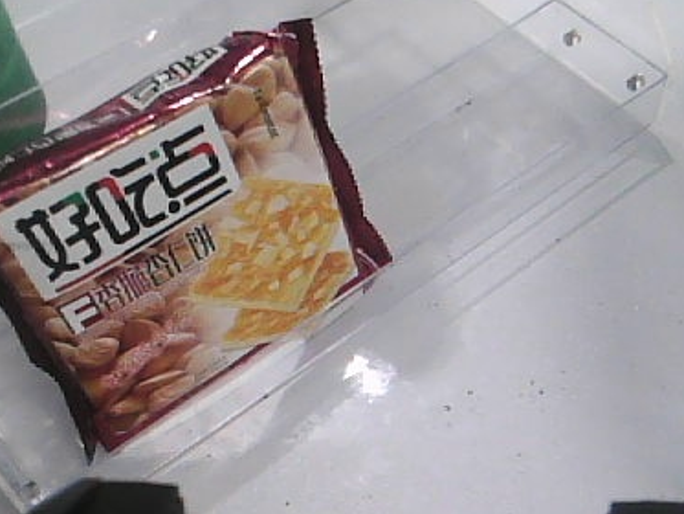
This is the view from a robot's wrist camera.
Q1. Any idea how wide the red snack pack at (173,230) is?
A1. The real-world width of the red snack pack at (173,230) is close to 5.3 in.

Q2. What depth would a depth sensor at the camera report for the red snack pack at (173,230)?
A2. The z-distance from the camera to the red snack pack at (173,230) is 12.5 in.

